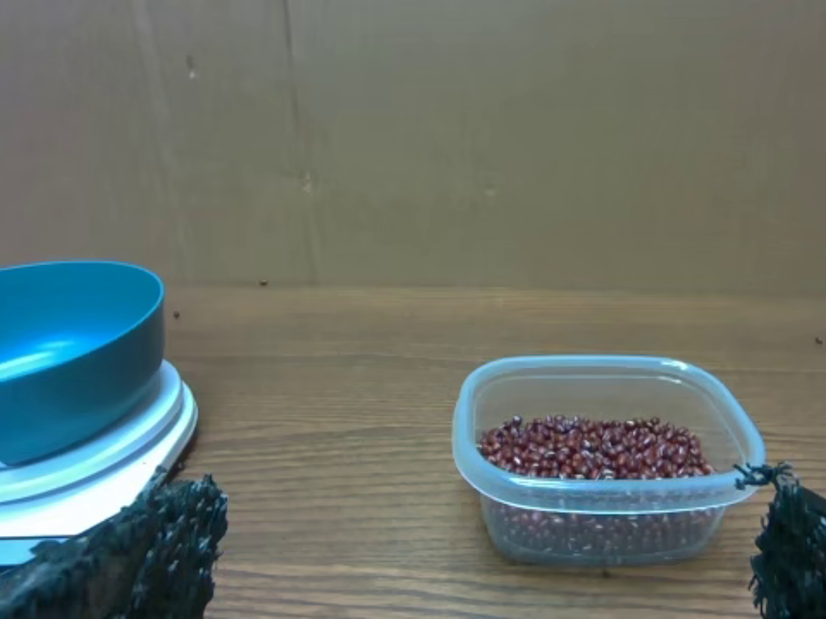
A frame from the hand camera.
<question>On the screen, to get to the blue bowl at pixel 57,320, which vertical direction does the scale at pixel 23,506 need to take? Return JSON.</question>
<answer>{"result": "up"}</answer>
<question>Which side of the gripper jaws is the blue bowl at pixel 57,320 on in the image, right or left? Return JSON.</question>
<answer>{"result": "left"}</answer>
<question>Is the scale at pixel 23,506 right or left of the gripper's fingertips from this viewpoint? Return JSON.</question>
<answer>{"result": "left"}</answer>
